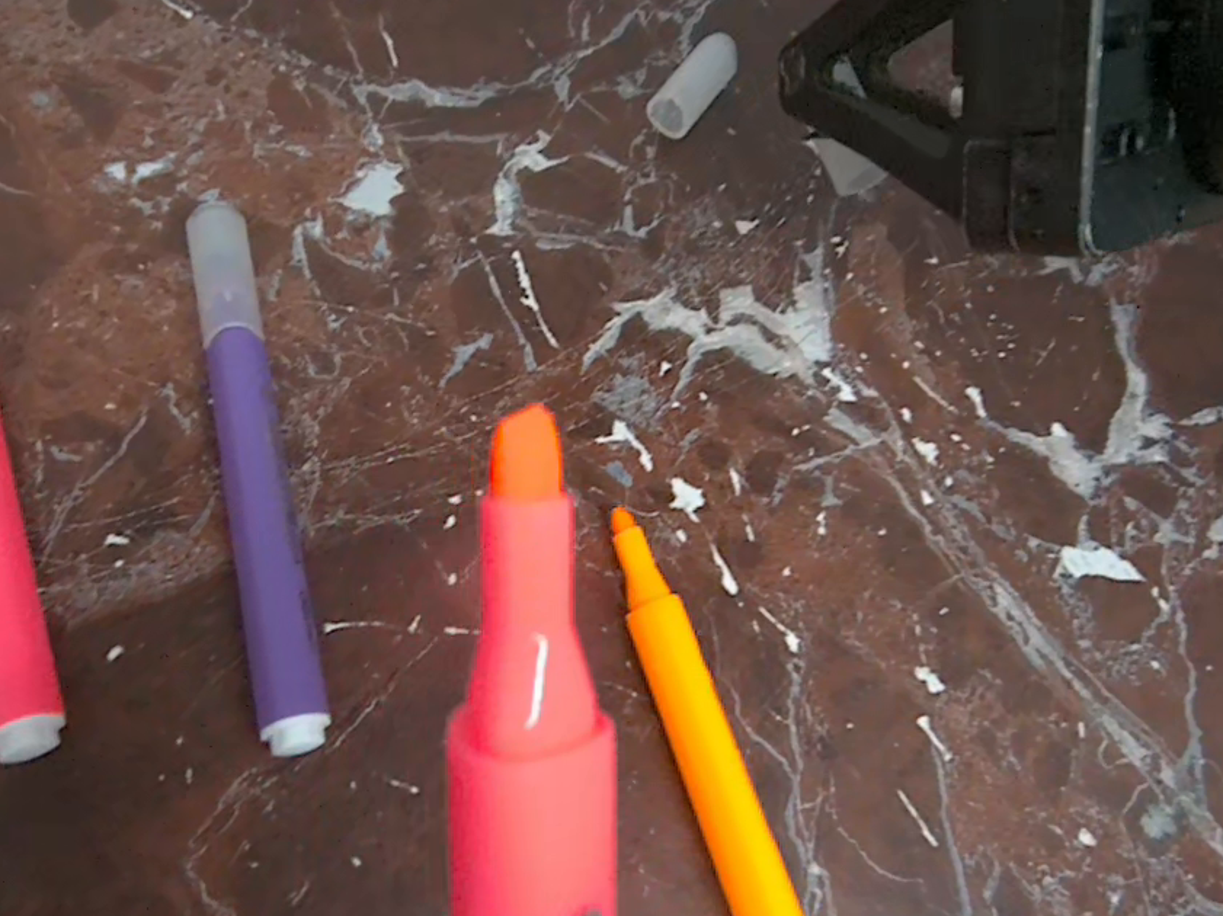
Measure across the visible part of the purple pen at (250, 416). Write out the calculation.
Real span ≈ 13.7 cm
Edges: (220, 202), (298, 755)
Span in pixels = √((298 - 220)² + (755 - 202)²) = 558 px
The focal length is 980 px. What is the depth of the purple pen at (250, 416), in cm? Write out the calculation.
Depth = focal length × real span / span in pixels = 980 × 13.7 / 558 = 24.1 cm
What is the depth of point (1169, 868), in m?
0.265
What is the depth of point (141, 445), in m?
0.245
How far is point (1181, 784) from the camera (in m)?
0.276
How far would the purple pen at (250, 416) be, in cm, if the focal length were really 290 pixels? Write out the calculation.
Depth = focal length × real span / span in pixels = 290 × 13.7 / 558 = 7.1 cm
